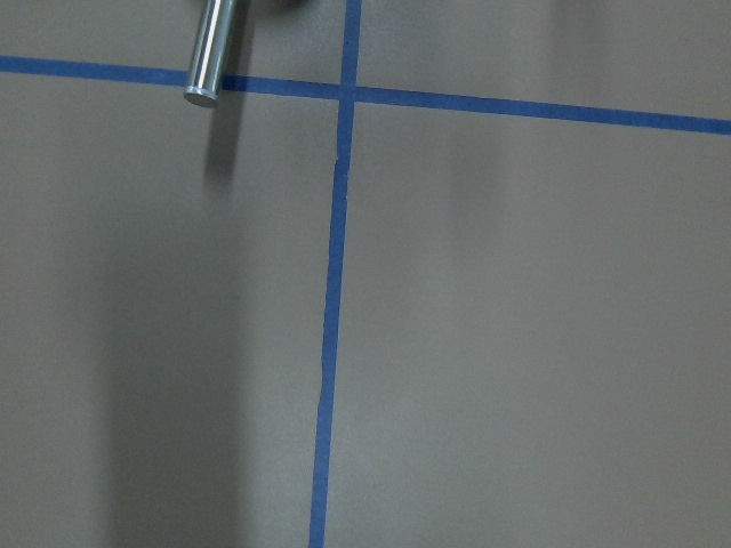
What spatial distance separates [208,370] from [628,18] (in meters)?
0.37

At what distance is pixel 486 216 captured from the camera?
0.35 m

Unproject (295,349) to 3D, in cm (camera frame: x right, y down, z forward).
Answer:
(-4.7, 5.1, 34.6)

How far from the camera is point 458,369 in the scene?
0.35 meters

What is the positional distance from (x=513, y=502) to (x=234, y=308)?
0.23 m

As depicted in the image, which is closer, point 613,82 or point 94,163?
point 94,163

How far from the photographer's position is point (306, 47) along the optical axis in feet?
1.12

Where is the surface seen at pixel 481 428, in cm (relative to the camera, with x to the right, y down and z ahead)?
(7.7, 10.5, 35.5)

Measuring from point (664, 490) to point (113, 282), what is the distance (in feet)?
1.30

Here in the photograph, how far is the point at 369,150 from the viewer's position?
0.35 meters

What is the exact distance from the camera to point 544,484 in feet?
1.18

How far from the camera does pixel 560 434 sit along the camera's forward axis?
359mm

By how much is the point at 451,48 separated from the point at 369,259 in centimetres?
15.0

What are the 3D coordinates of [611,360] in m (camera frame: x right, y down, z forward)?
(0.167, 0.060, 0.360)

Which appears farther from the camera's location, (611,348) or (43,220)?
(611,348)

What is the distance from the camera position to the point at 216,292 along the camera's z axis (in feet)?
1.12

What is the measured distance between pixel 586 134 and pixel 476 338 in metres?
0.16

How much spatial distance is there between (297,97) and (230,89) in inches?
1.70

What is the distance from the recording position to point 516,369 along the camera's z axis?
1.167ft

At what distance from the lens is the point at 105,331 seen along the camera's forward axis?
0.34m

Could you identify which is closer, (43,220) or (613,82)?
(43,220)
